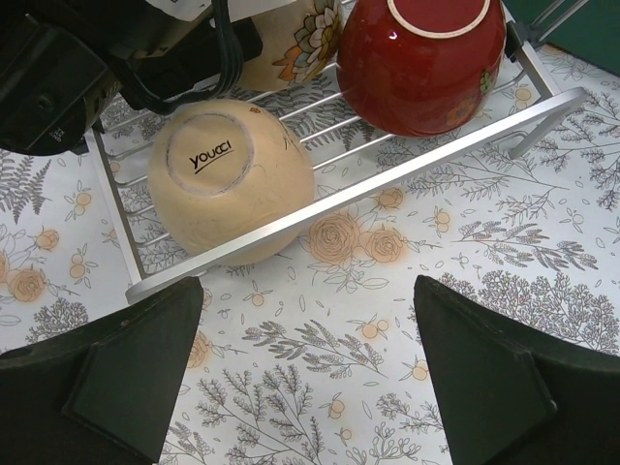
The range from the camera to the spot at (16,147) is 14.2 cm.
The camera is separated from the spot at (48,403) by 6.3 cm.
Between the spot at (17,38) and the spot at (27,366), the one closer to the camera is the spot at (27,366).
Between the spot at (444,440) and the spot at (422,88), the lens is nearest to the spot at (422,88).
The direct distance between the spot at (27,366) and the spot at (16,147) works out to 11.6 cm.
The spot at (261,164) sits 20.5 cm from the camera.
